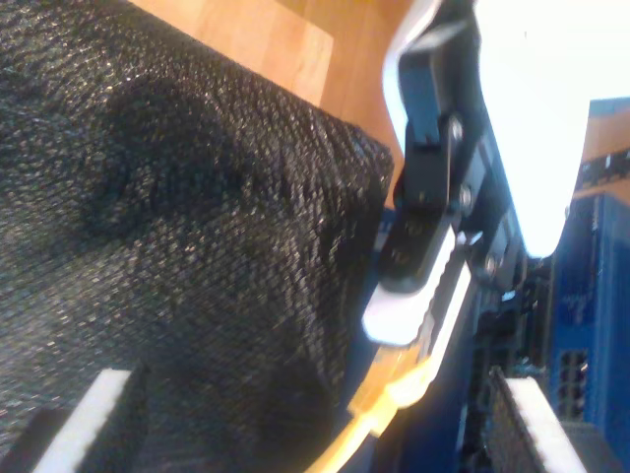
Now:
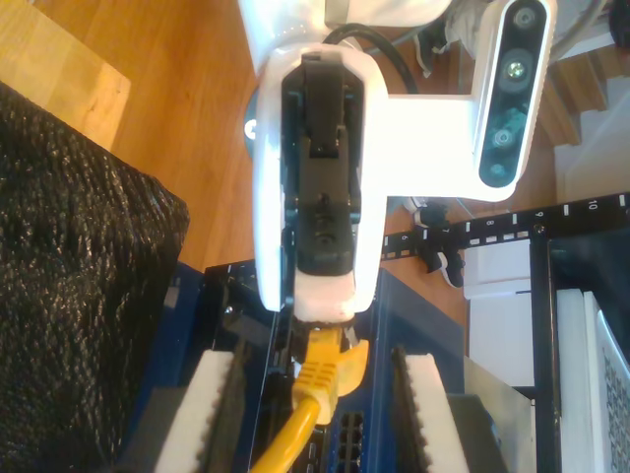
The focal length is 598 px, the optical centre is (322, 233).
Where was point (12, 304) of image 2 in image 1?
[240, 246]
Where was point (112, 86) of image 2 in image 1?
[316, 44]
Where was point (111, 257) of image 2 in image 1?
[322, 202]
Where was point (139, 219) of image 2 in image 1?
[344, 165]
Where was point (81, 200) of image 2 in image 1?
[291, 151]
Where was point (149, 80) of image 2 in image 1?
[363, 44]
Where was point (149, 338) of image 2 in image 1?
[361, 278]
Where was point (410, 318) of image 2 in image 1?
out of view
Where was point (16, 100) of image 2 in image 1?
[228, 64]
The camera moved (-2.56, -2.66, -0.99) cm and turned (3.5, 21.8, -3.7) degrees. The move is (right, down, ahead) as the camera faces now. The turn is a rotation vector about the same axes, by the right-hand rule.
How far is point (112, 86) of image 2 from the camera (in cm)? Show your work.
Match in image 1: (316, 44)
Lens distortion: small
Corrected for the turn = (316, 44) rotated by (-3.5, -21.8, 3.7) degrees = (91, 63)
Parallax in y = 63 - 86 = -23 px
Pixels from centre = 63 - 233 = -170 px
Depth = (focal length · move down - pixels from centre · move ahead) / parallax = (598 · (-2.66) - (-170) · (-0.99)) / (-23) = (-1590.68 - 168.3) / (-23) = -1758.98 / (-23) = 76.5 cm
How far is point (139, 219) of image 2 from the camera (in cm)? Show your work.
Match in image 1: (344, 165)
Lens distortion: small
Corrected for the turn = (344, 165) rotated by (-3.5, -21.8, 3.7) degrees = (112, 193)
Parallax in x = 112 - 139 = -27 px
Pixels from centre = 112 - 322 = -210 px
Depth = (focal length · move right - pixels from centre · move ahead) / parallax = (598 · (-2.56) - (-210) · (-0.99)) / (-27) = (-1530.88 - 207.9) / (-27) = -1738.78 / (-27) = 64.4 cm
